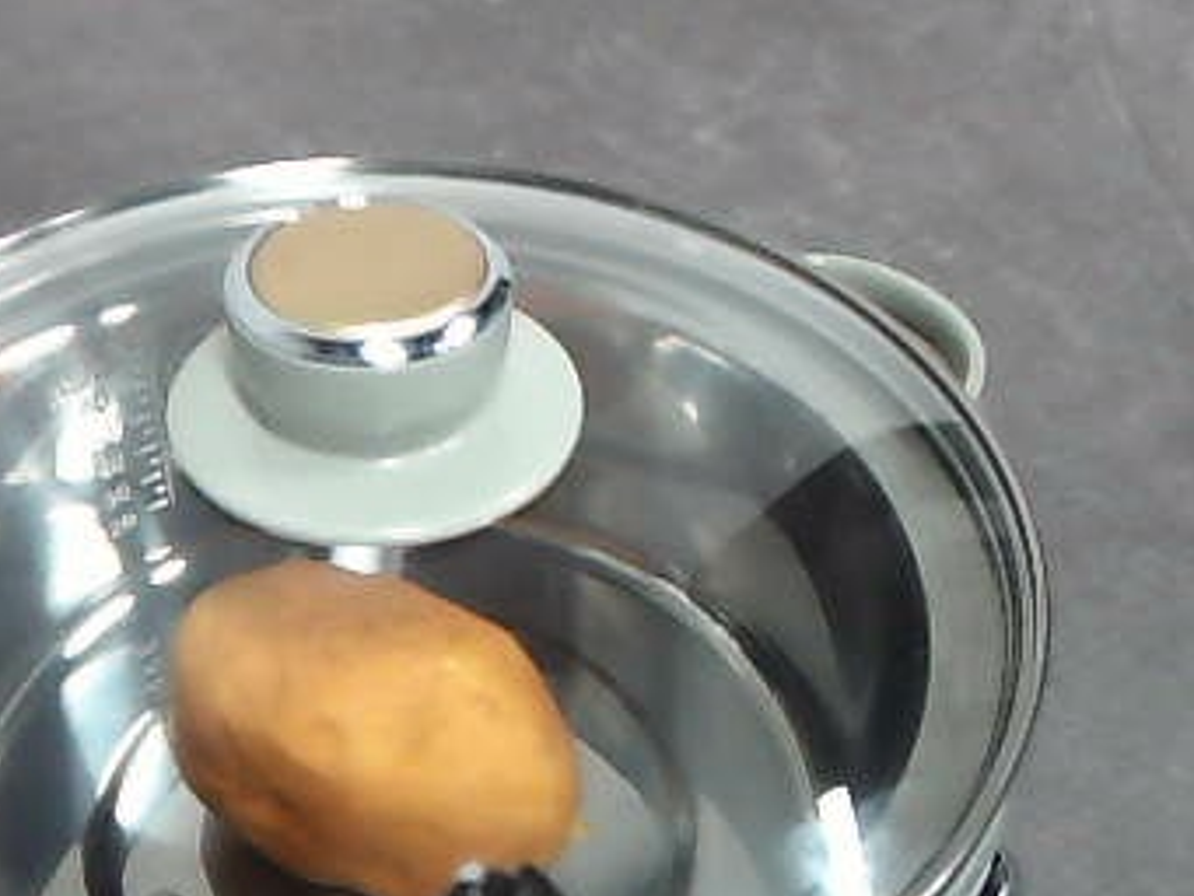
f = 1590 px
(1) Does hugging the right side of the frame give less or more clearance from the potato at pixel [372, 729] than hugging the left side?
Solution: more
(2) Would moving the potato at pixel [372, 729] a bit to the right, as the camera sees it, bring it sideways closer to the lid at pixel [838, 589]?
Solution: yes
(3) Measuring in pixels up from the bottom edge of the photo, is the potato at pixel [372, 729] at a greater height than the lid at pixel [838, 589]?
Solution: no
